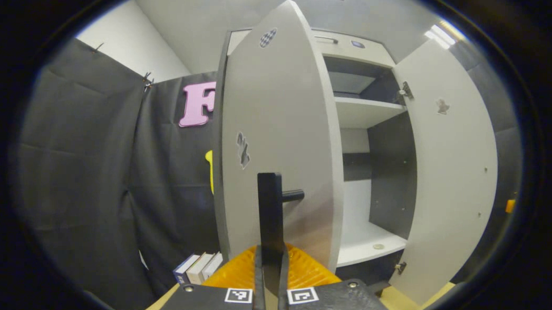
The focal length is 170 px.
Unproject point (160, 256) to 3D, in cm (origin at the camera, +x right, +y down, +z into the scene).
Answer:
(-50.7, 50.0, 47.8)

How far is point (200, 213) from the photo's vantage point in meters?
0.529

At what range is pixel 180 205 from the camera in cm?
52.5

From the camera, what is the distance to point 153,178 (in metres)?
0.526

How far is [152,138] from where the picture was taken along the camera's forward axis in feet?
1.787

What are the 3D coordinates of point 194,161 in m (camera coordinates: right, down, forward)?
(-0.298, 0.023, 0.565)

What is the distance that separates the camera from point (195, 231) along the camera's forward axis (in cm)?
52.2

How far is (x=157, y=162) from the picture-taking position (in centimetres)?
53.9

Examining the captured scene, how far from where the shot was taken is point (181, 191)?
53.0 centimetres

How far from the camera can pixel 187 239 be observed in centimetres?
51.7

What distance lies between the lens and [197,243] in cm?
52.0
